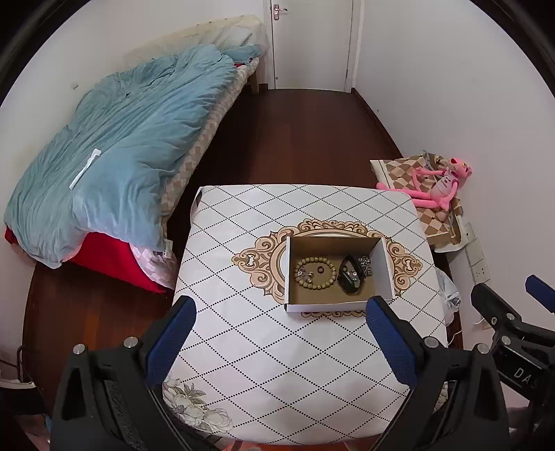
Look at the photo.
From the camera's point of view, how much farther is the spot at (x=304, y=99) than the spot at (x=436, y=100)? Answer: Approx. 1.124 metres.
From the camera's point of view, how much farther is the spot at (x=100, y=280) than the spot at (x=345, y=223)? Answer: Approx. 0.382 metres.
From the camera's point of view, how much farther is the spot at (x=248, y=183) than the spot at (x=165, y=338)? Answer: Approx. 1.094 metres.
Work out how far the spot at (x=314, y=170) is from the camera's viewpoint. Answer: Approx. 1.219 metres.
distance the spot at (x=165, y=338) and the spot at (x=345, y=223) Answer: Approx. 0.446 metres.
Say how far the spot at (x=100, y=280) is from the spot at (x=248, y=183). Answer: Approx. 1.036 metres.
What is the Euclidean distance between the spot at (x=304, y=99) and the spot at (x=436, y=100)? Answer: Approx. 1.427 metres.
